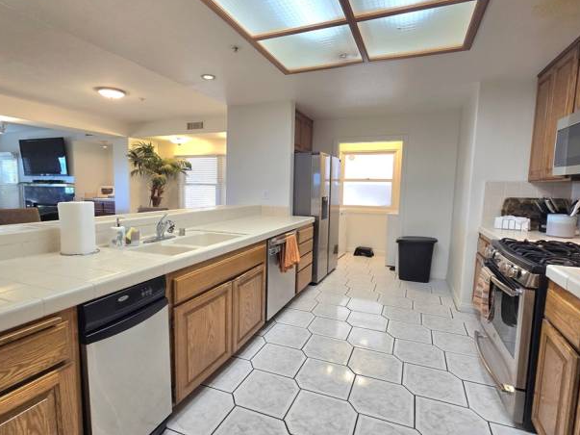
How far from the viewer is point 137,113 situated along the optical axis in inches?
201

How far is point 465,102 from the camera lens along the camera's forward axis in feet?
11.4

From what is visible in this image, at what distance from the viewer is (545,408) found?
1.38 m

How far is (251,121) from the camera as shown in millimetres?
3714

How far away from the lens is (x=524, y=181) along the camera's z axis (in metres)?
2.77

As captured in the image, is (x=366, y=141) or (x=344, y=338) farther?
(x=366, y=141)

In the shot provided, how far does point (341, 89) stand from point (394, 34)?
1.08 meters

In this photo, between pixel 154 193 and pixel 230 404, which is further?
pixel 154 193

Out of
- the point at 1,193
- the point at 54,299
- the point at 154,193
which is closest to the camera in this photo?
the point at 54,299

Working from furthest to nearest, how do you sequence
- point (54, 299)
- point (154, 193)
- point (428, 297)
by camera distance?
point (154, 193), point (428, 297), point (54, 299)

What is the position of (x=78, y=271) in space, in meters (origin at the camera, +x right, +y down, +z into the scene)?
(-0.90, 0.23, 1.22)

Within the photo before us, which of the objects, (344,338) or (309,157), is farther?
(309,157)

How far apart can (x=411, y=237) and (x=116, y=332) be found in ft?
12.4

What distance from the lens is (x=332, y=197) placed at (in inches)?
159

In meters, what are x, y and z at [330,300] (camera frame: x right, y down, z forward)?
(0.44, 0.92, 3.22)

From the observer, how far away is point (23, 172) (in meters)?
7.36

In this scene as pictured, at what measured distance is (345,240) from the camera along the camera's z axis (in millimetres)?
5649

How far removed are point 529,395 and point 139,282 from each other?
2021 mm

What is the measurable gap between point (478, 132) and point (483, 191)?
0.58 metres

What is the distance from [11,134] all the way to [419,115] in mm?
9775

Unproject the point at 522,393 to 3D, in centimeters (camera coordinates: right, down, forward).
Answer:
(121, 92, 155)

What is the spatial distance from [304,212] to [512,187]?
2.12 metres

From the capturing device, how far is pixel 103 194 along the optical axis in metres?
7.07
